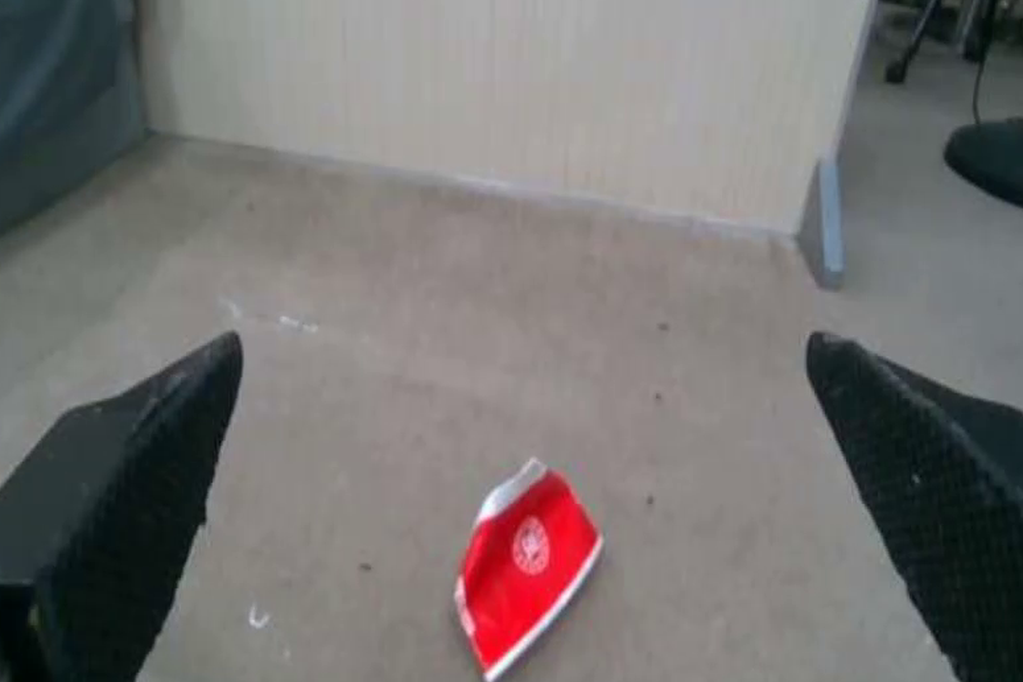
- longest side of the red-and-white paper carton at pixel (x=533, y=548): 5.7 in
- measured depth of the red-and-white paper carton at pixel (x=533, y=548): 22.4 in
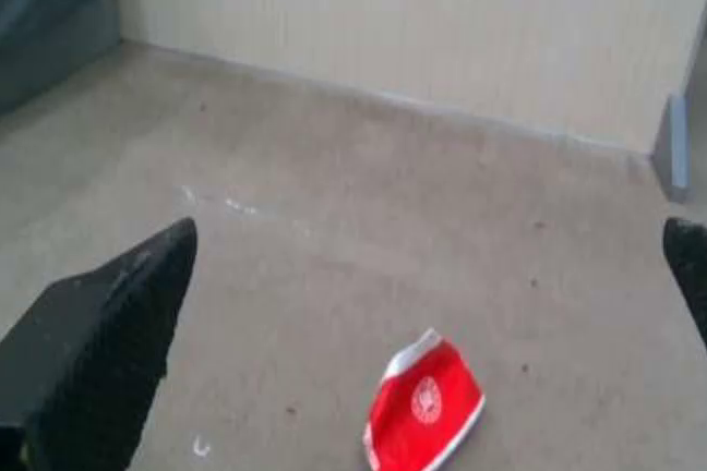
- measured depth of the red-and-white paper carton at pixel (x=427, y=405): 22.4 in
